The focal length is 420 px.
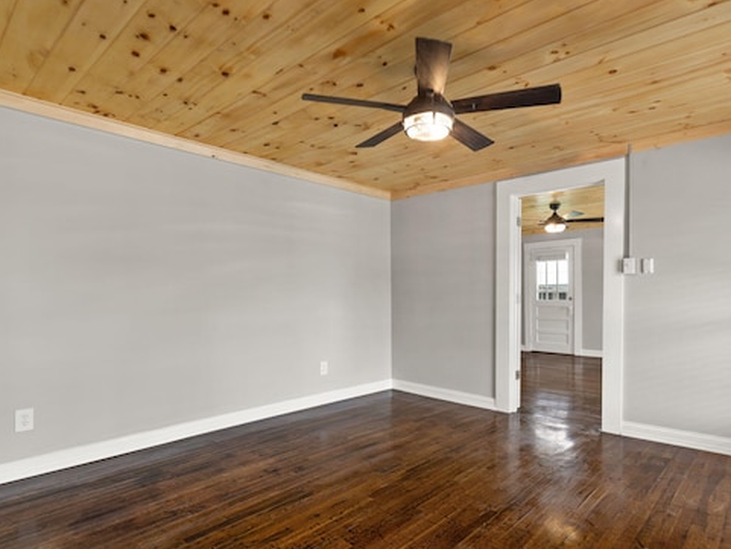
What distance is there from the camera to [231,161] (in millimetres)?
3861

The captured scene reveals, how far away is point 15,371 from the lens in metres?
2.79

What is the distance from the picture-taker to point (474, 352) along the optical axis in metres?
4.35

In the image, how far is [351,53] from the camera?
2.20 m

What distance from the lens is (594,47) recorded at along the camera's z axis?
2.06 m

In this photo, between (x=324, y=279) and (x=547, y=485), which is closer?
(x=547, y=485)

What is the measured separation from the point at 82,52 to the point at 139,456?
258 centimetres

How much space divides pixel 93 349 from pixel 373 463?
2.11 m

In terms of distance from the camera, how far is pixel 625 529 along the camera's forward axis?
197cm

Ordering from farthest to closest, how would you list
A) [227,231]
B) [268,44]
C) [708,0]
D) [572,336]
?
[572,336], [227,231], [268,44], [708,0]

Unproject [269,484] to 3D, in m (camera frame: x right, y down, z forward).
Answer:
(-0.59, 1.30, 2.62)

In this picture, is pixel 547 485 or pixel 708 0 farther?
pixel 547 485

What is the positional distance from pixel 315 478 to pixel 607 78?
2963 millimetres

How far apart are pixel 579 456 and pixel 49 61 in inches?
161

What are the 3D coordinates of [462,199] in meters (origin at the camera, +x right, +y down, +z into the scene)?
(1.07, -0.80, 4.54)

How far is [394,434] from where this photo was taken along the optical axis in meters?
3.48

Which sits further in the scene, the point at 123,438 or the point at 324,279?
the point at 324,279

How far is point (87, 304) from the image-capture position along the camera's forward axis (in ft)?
10.1

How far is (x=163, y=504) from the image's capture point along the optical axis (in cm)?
241

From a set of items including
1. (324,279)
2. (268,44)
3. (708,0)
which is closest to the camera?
(708,0)

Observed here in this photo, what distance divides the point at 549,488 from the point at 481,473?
43 cm

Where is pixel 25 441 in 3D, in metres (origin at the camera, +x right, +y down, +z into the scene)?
(-2.15, 1.07, 2.80)

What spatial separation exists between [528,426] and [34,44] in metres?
4.19
